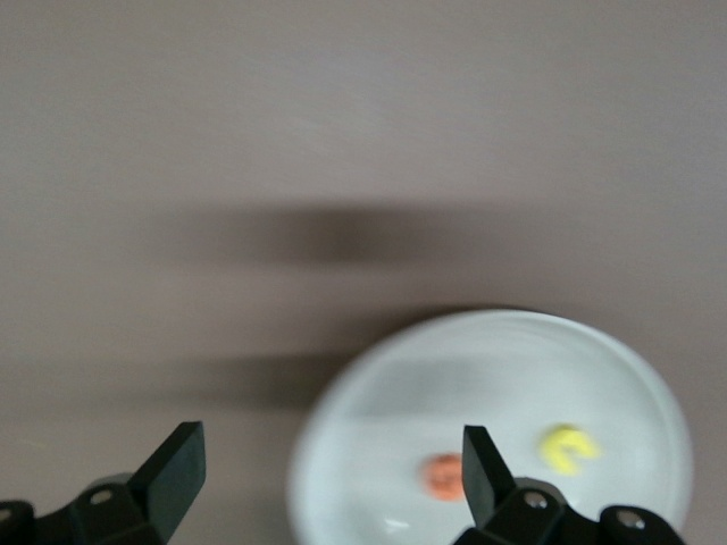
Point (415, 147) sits 21.1 cm from the camera.
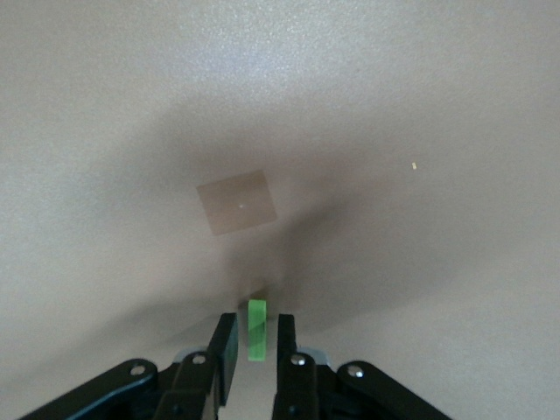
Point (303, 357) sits 11.7 cm from the camera.
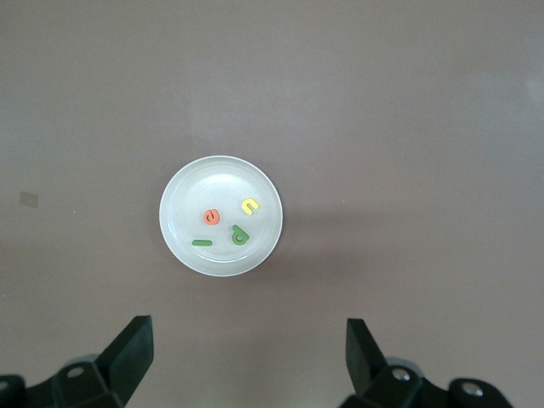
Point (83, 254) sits 56.2 cm from the camera.
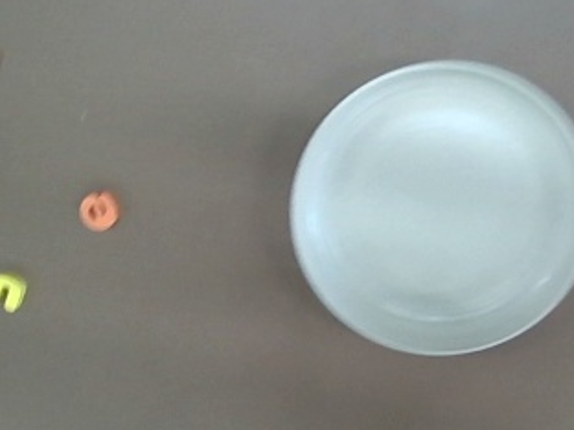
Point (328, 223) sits 49.1 cm from the camera.
